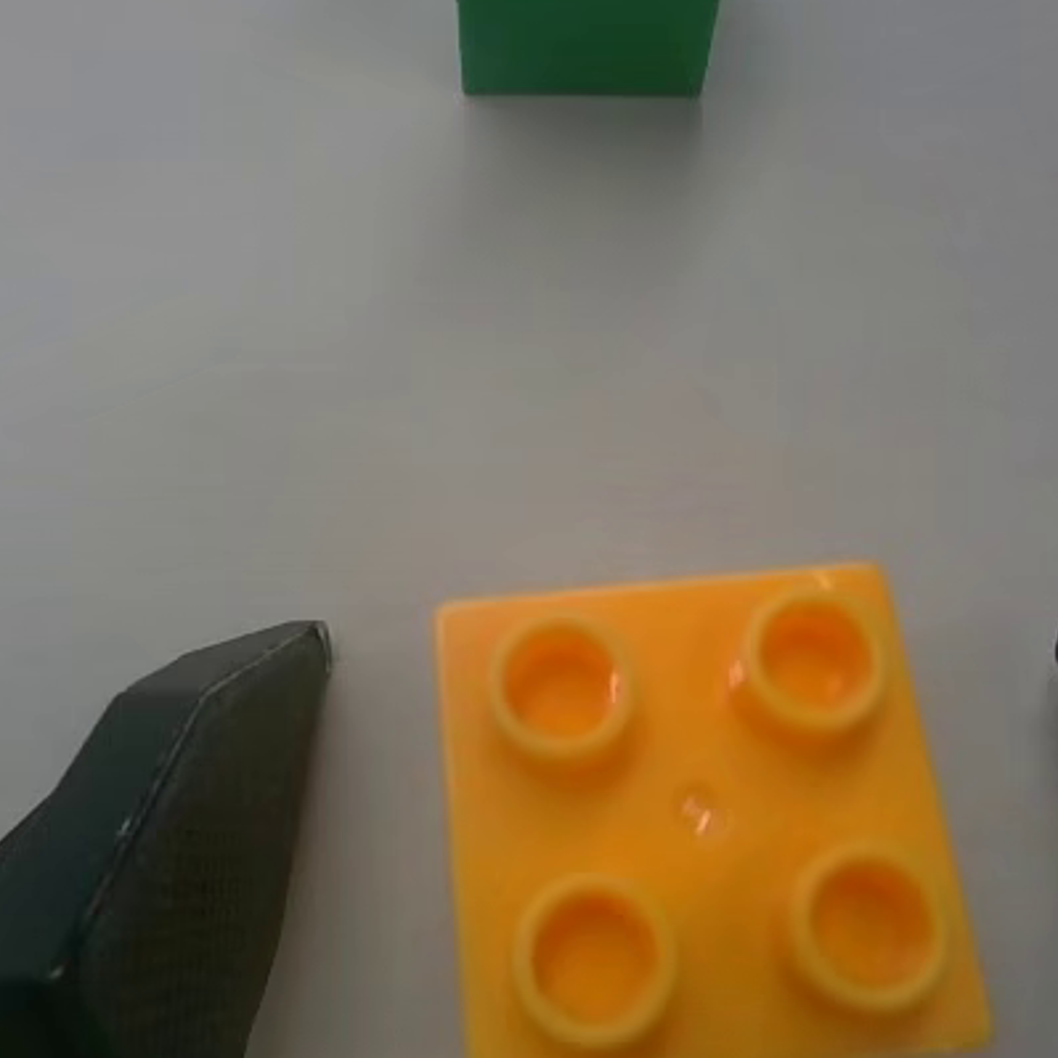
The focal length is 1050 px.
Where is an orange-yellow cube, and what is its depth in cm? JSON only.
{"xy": [706, 873], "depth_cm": 7.1}
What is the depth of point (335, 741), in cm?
10.0
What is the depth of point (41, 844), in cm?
6.3
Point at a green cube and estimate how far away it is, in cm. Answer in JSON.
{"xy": [619, 19], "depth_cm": 12.2}
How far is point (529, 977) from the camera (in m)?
0.066
